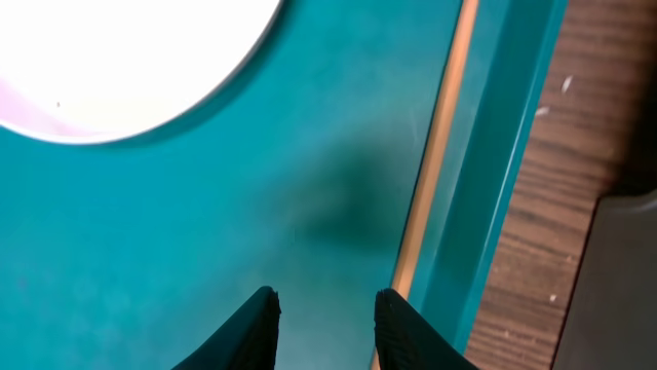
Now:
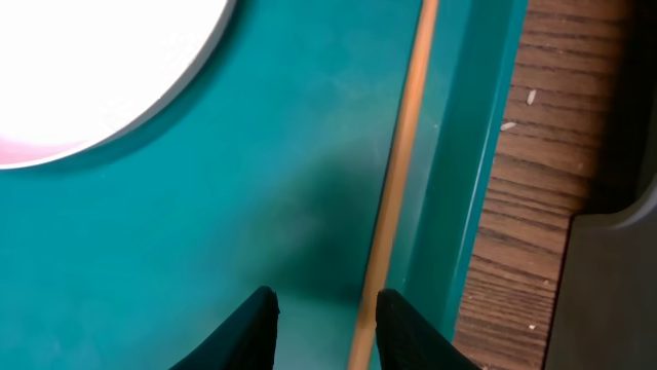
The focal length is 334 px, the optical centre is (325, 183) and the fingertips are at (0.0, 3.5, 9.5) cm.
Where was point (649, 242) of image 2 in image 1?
out of view
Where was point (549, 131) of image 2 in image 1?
[582, 117]
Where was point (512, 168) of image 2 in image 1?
[544, 151]
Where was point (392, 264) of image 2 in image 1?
[426, 236]
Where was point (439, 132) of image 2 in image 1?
[476, 116]
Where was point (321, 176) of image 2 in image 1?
[354, 150]
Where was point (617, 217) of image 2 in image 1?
[641, 200]
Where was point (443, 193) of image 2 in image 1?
[477, 174]
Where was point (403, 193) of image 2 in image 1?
[439, 172]
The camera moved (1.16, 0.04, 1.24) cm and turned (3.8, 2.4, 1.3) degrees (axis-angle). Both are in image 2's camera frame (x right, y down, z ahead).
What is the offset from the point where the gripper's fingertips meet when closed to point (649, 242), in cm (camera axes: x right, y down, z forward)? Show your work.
In image 1: out of view, so can't triangulate
Depth ≈ 9.6 cm
Right of the camera = (x − centre x) × depth / focal length = (649 − 325) × 9.6 / 334 = 9.3 cm
Down from the camera = (y − centre y) × depth / focal length = (242 − 183) × 9.6 / 334 = 1.7 cm
Offset = (right, down, depth) − fingertips = (9.3, 1.7, 9.6) − (0.0, 3.5, 9.5) = (9.3, -1.8, 0.1) cm
If I closed now, would that point be between the fingertips? no
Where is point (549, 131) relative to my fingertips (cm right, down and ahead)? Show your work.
In image 1: (582, 117)
Lens distortion: small
Corrected for the turn = (582, 117) rotated by (-3.8, -2.4, -1.3) degrees = (557, 136)
Disparity in x = 557 − 549 = 8 px, too small to triangulate
Depth ≈ 12.9 cm
Right of the camera ≈ 8.8 cm
Down from the camera ≈ -2.1 cm
Offset = (right, down, depth) − fingertips = (8.8, -2.1, 12.9) − (0.0, 3.5, 9.5) = (8.8, -5.6, 3.4) cm
If I closed now, would that point be between the fingertips? no
